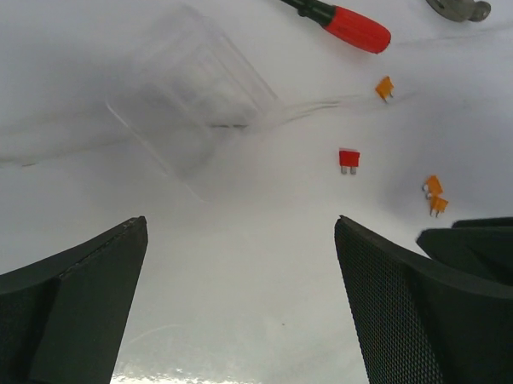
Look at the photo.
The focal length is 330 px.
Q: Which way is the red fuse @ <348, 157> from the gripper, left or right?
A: right
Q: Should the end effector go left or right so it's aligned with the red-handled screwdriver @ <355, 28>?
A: right
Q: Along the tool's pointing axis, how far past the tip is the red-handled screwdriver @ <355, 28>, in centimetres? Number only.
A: 17.9
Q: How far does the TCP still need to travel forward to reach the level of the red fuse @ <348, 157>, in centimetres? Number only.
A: 10.6
